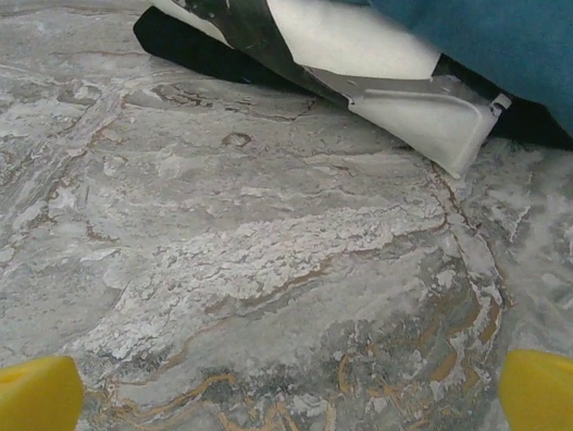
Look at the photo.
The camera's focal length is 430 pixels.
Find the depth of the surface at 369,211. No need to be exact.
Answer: 19 cm
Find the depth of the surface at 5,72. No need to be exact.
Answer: 26 cm
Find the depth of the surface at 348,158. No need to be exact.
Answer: 21 cm
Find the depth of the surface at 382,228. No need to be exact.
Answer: 18 cm
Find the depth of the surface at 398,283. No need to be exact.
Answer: 17 cm
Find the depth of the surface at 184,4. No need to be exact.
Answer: 21 cm
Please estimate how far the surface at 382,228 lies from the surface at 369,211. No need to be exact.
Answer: 1 cm
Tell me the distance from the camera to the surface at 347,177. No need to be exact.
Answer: 20 cm
